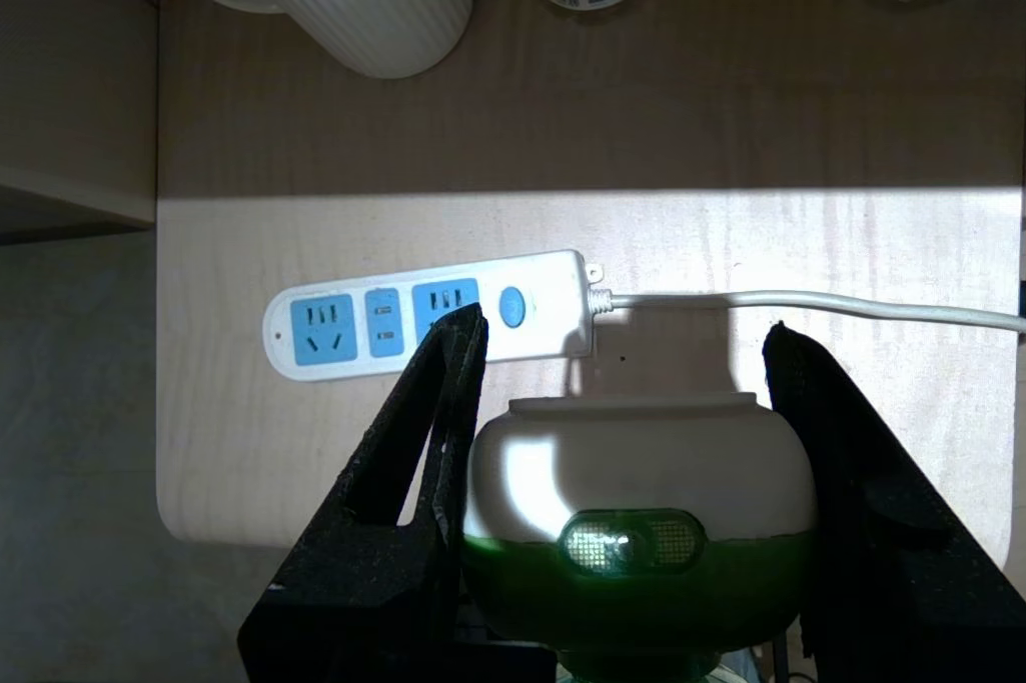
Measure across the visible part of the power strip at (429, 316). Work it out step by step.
Actual size ~ 17.1 cm
Endpoints: (263, 332), (587, 301)
Size in the image = sqrt((587 - 263)**2 + (332 - 301)**2) = 325 px
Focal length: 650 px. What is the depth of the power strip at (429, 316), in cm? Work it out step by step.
Depth = focal length * actual size / size in the image = 650 * 17.1 / 325 = 34.2 cm
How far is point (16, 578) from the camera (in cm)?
139.8
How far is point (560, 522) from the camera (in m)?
0.076
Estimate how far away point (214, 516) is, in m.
0.381
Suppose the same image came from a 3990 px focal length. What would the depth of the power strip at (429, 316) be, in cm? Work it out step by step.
Depth = focal length * actual size / size in the image = 3990 * 17.1 / 325 = 209.9 cm
